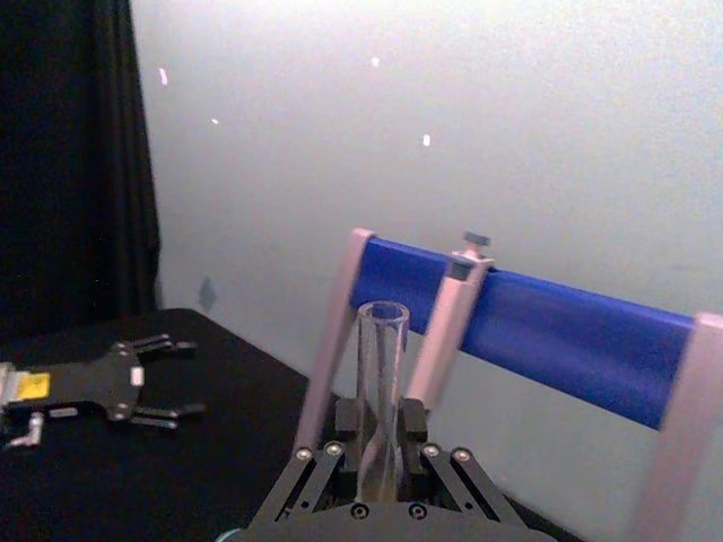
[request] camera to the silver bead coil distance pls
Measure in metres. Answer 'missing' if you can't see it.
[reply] missing
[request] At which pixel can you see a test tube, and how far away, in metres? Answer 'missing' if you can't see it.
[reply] (382, 388), 0.141 m
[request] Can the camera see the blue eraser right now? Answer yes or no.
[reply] No.
